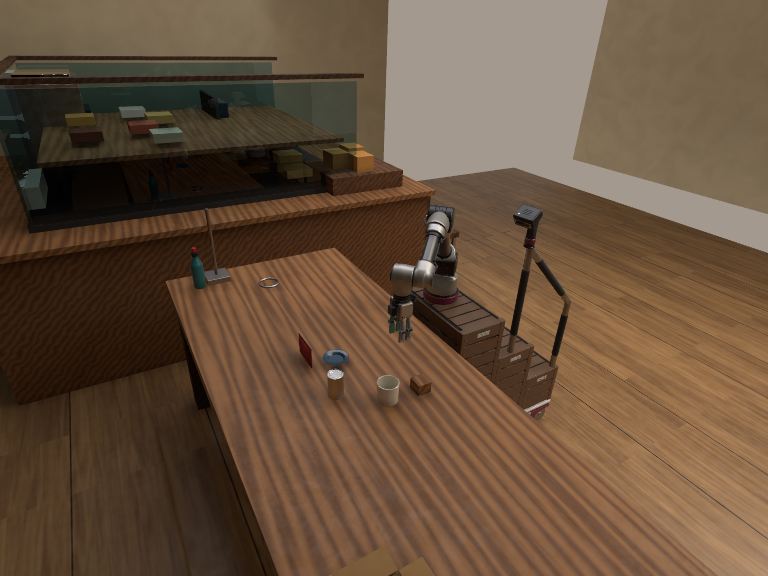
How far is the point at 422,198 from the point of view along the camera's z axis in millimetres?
3704

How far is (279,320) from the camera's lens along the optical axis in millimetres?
2247

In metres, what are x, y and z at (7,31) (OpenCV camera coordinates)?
(-3.144, -2.142, 3.959)

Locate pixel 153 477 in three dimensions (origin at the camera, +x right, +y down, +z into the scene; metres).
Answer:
(-1.178, 0.969, 2.423)

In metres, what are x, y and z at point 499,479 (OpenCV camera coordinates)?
(0.363, 0.601, 1.489)

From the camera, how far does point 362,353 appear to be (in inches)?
80.35

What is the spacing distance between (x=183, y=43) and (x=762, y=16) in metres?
6.995

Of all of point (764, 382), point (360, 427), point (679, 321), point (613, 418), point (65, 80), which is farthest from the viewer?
point (679, 321)

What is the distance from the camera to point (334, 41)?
5340 millimetres

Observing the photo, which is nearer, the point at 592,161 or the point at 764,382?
the point at 764,382

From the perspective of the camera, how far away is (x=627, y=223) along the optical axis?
5.945 m

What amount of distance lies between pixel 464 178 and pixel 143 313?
18.566ft

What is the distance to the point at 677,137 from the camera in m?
7.225

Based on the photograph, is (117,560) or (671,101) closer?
(117,560)

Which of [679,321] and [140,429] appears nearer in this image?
[140,429]

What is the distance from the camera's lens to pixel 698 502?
2.396 meters

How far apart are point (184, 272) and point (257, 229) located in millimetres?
530

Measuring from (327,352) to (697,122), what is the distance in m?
7.409

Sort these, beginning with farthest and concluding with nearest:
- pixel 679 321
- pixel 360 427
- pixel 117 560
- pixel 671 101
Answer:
pixel 671 101
pixel 679 321
pixel 117 560
pixel 360 427

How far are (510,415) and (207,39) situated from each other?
4730 millimetres

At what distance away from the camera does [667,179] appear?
7490mm

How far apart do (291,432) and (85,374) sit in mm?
2033

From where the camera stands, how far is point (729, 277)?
4.683 m
